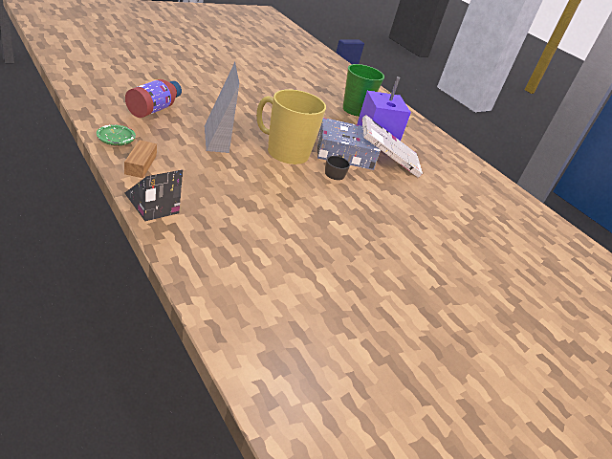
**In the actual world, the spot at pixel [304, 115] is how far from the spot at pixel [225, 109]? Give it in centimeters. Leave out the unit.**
12.8

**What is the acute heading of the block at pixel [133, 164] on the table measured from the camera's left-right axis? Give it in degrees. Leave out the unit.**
86

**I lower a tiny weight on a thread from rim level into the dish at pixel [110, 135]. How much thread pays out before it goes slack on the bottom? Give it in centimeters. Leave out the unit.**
0.8

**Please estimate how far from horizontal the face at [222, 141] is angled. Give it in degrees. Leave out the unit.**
90

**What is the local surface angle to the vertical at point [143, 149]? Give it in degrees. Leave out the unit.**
90

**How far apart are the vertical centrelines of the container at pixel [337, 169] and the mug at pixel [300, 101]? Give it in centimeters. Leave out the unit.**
9.3

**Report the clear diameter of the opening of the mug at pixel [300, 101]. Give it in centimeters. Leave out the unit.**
8.3

